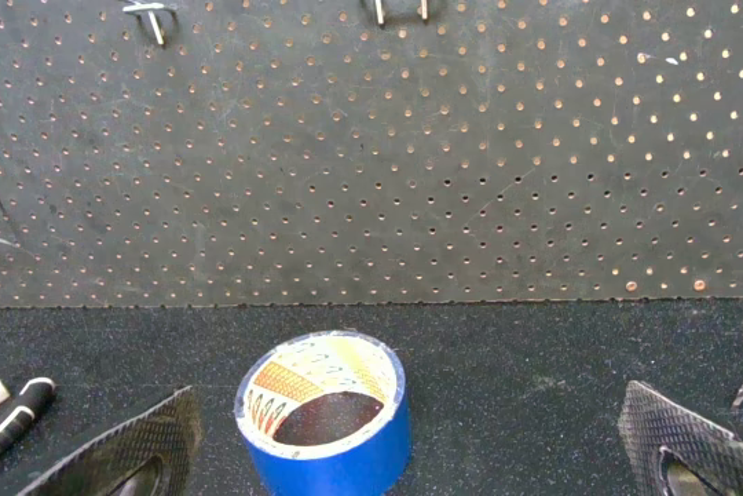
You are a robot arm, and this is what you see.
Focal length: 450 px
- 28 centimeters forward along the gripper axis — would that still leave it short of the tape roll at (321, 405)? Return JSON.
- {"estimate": false}
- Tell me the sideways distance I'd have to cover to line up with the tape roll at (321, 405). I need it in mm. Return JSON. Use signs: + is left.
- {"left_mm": 62}
